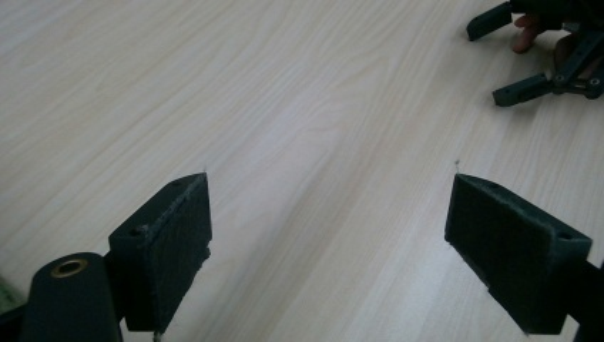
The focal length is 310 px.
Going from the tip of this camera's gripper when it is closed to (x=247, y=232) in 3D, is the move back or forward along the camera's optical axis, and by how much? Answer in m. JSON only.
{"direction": "forward", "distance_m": 0.108}

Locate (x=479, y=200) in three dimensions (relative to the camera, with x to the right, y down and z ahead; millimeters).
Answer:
(48, 8, 83)

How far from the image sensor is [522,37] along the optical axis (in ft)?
1.062

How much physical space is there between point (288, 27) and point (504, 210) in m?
0.293

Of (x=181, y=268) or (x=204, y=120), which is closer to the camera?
(x=181, y=268)

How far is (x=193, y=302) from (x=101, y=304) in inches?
6.43

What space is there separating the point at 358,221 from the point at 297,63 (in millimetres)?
161

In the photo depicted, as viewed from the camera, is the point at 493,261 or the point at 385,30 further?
the point at 385,30

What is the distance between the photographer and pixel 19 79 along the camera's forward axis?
10.19 inches

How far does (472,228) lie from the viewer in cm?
8.6

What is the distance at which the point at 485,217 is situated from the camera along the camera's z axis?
0.081m

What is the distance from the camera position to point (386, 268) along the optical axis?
8.66 inches

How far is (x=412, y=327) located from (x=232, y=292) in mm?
122

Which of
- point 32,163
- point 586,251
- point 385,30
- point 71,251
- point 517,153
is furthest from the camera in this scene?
point 385,30

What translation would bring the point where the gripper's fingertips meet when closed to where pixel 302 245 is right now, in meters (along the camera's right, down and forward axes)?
(-0.009, 0.046, 0.108)

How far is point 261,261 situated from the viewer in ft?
0.701

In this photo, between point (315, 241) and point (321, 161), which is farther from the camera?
point (321, 161)

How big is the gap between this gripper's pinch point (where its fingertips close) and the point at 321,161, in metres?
0.139

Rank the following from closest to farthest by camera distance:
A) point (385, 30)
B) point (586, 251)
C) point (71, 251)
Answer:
point (586, 251)
point (71, 251)
point (385, 30)

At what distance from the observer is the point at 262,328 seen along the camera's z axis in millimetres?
197

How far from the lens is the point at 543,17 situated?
303 mm

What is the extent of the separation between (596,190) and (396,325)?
8.58 inches

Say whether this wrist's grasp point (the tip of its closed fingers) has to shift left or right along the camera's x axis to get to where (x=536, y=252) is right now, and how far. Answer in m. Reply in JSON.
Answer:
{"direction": "right", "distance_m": 0.041}

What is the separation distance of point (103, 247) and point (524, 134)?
36.0 centimetres

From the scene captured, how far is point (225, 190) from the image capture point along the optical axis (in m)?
0.233

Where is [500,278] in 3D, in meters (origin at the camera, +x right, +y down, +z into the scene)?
(0.049, 0.027, 0.076)

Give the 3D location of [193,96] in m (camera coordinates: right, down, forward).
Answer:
(-0.094, -0.065, 0.267)
